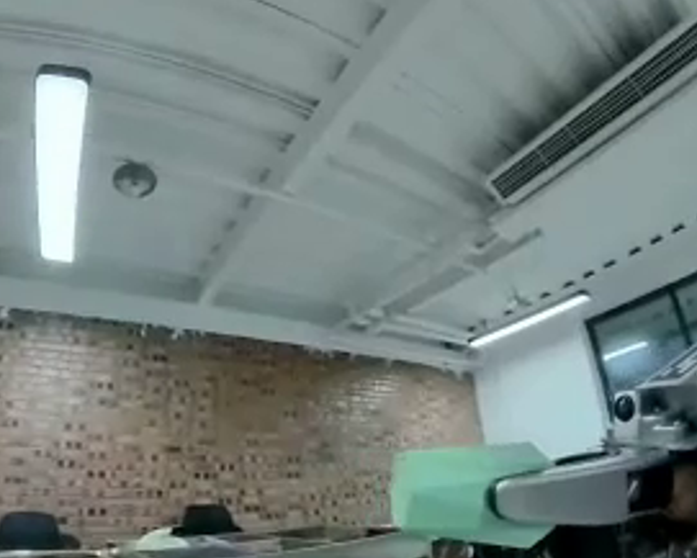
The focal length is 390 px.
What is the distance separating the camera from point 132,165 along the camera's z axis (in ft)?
8.463

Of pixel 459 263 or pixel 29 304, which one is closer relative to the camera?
pixel 29 304

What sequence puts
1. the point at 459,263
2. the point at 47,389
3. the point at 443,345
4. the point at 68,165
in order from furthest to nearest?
1. the point at 443,345
2. the point at 459,263
3. the point at 47,389
4. the point at 68,165

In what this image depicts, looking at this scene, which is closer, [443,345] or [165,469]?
[165,469]

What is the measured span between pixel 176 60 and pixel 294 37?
0.871 m

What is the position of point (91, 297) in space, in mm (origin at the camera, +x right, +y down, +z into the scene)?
(-3122, 89, 4154)

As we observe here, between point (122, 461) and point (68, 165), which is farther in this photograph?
point (122, 461)

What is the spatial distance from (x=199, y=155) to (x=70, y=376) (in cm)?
279.1

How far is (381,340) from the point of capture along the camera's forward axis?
7040 mm

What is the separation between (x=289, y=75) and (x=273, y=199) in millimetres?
1146

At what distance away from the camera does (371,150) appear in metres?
3.983

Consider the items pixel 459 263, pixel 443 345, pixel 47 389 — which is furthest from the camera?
pixel 443 345

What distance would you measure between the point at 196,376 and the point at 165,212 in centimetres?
206.7

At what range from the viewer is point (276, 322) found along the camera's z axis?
5.765 meters

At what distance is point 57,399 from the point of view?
3.272 m

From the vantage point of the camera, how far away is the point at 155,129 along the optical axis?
10.145ft

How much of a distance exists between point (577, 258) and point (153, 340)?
21.043 feet

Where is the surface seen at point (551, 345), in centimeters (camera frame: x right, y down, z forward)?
(386.6, 109.4, 737.2)

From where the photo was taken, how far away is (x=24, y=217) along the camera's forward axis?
3341 mm

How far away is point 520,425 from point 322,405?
418.0 centimetres

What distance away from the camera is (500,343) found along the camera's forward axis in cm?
807.7

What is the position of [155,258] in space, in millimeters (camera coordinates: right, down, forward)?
(-2346, -344, 4517)

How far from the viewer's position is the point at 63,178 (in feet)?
7.466
